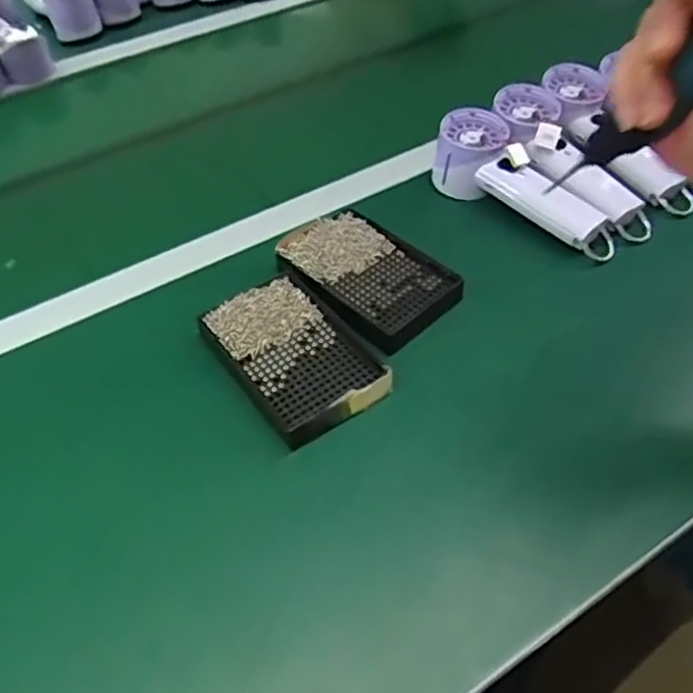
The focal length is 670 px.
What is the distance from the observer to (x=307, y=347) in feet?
1.687

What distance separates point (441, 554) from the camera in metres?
0.548

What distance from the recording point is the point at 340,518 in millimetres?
557

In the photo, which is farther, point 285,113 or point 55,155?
point 55,155

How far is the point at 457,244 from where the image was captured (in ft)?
1.926

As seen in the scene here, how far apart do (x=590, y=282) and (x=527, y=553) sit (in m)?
0.227

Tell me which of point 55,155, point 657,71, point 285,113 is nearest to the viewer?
point 657,71

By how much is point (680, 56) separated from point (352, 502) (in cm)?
38.3

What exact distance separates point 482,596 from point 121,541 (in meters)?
0.295

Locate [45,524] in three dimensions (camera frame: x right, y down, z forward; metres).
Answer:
(-0.236, 0.139, 0.520)

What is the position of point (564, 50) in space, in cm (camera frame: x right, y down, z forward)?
(33.7, -45.7, 103.5)

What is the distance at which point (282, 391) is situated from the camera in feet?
1.597

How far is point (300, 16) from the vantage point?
3.475ft

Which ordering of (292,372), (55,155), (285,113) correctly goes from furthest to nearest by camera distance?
(55,155)
(285,113)
(292,372)

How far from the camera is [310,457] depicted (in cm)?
54.1

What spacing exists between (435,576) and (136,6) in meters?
0.886

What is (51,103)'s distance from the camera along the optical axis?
0.926 m

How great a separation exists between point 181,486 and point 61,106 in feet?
2.212

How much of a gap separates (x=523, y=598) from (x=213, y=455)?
0.895ft

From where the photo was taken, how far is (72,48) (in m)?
0.943

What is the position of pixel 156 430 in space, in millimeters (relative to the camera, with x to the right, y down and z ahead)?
(-152, 67, 534)

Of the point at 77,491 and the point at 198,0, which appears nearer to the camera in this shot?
the point at 77,491

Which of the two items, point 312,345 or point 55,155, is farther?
point 55,155
